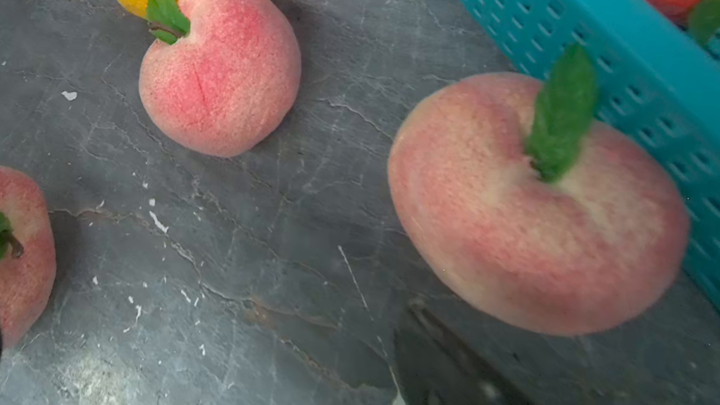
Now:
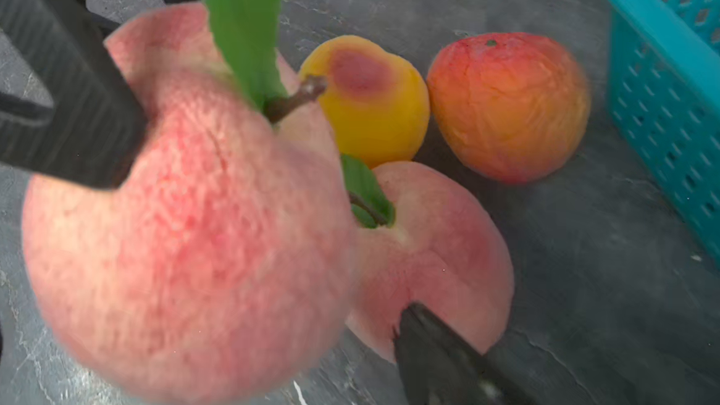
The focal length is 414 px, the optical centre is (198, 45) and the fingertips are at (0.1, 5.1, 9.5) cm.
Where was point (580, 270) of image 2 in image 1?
[365, 36]
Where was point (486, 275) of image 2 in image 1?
[262, 44]
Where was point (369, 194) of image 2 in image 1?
[168, 17]
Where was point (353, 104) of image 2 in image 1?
out of view
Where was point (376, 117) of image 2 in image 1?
out of view
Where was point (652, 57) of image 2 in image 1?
out of view
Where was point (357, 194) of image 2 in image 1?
[158, 20]
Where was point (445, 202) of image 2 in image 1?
out of view
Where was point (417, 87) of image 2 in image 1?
out of view
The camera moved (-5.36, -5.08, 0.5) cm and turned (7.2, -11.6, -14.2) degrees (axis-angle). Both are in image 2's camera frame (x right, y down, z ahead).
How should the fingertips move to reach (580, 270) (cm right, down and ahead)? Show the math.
Match in image 1: (365, 36)
Lens distortion: small, but non-square pixels can throw off triangulation
Depth by eye ~ 20.2 cm
Right of the camera ~ 18.7 cm
Down from the camera ~ 10.3 cm
From the fingertips = (right, down, depth) - fingertips = (18.7, 10.3, 20.2) - (0.1, 5.1, 9.5) = (18.6, 5.2, 10.7) cm
Between the fingers? no
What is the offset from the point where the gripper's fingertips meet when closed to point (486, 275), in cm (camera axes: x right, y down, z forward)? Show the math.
Match in image 1: (262, 44)
Lens distortion: small, but non-square pixels can throw off triangulation
Depth by eye ~ 16.0 cm
Right of the camera ~ 11.2 cm
Down from the camera ~ 8.3 cm
From the fingertips = (right, down, depth) - fingertips = (11.2, 8.3, 16.0) - (0.1, 5.1, 9.5) = (11.1, 3.2, 6.5) cm
Between the fingers? no
